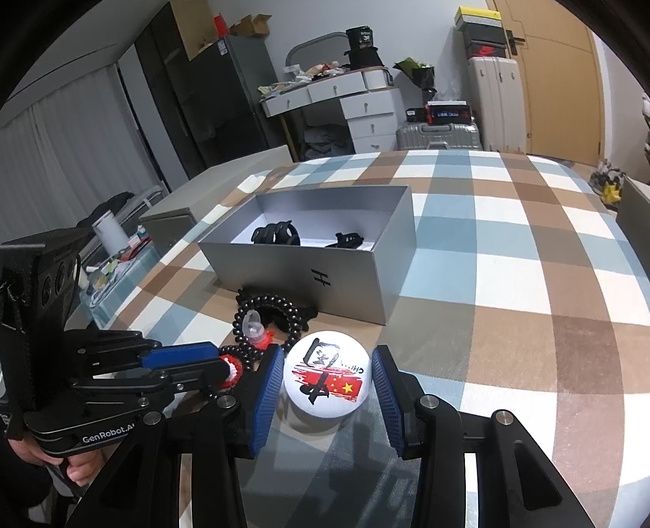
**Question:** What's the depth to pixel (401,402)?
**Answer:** ~0.074 metres

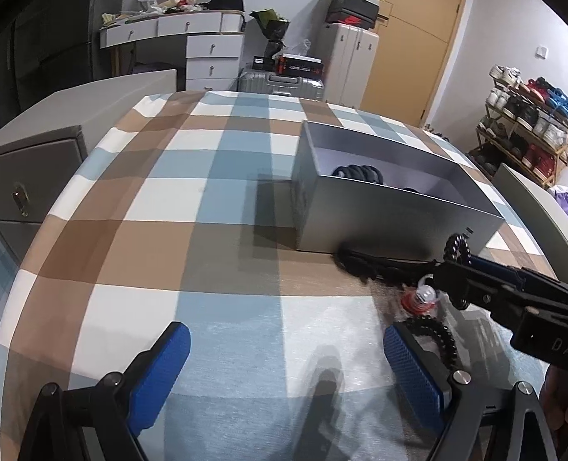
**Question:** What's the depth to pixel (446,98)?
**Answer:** ~1.811 metres

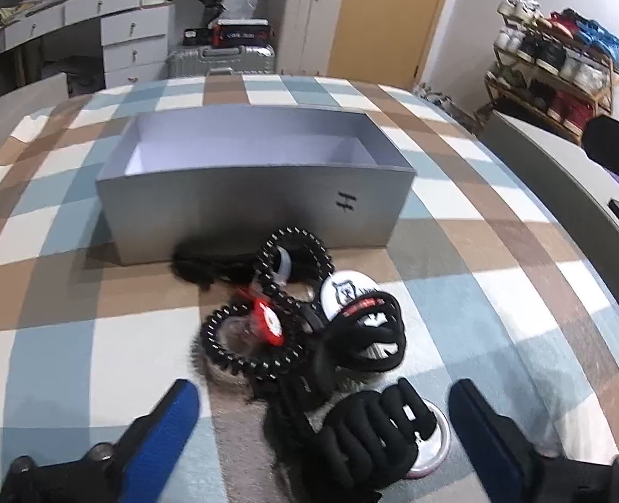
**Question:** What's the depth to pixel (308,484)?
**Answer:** ~0.110 metres

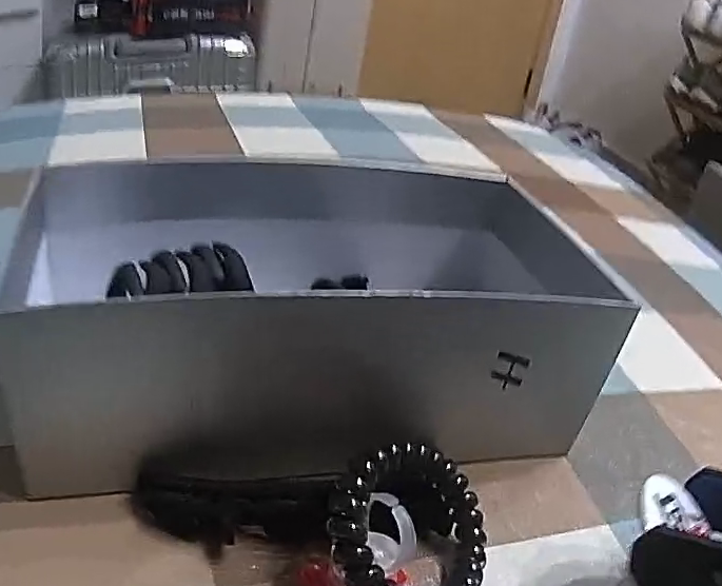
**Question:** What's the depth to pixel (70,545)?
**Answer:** ~0.150 metres

